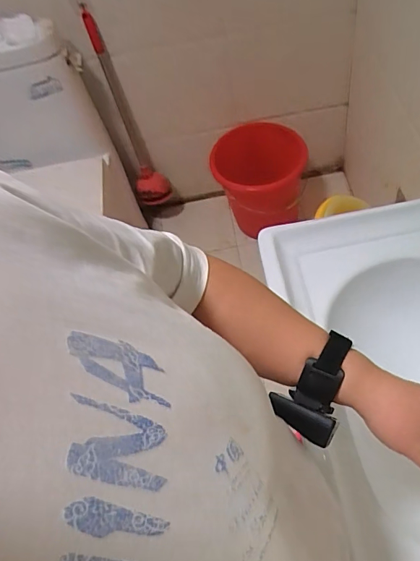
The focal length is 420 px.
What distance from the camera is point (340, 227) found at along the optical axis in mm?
709

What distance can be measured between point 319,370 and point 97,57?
1.529m

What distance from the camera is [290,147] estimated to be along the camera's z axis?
1387 millimetres

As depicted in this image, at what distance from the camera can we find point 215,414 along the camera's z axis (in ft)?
0.724

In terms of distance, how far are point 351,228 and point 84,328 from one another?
591 mm

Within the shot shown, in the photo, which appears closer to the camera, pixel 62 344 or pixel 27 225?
pixel 62 344

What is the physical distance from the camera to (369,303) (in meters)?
0.707

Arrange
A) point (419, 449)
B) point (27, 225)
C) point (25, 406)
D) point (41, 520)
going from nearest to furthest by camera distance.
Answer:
point (41, 520) < point (25, 406) < point (27, 225) < point (419, 449)

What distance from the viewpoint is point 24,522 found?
0.150 metres

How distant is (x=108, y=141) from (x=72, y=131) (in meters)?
0.169

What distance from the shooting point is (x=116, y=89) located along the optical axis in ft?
5.552

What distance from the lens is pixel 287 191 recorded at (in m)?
1.524

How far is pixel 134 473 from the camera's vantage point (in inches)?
7.13

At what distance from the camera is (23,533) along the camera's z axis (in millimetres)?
147

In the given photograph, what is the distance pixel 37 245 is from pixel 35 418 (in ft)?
0.295

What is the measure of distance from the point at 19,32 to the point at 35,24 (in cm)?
4.5

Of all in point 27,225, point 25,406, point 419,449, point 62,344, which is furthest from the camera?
point 419,449

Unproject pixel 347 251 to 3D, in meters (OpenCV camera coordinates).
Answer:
(0.239, -0.044, 0.704)

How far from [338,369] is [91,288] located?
0.683 feet

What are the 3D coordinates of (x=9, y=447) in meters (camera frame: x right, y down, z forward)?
(-0.073, 0.065, 0.162)

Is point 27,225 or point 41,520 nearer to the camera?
point 41,520

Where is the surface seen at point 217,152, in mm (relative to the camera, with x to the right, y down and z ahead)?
(48, -403, 1519)

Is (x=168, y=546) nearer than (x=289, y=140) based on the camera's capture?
Yes
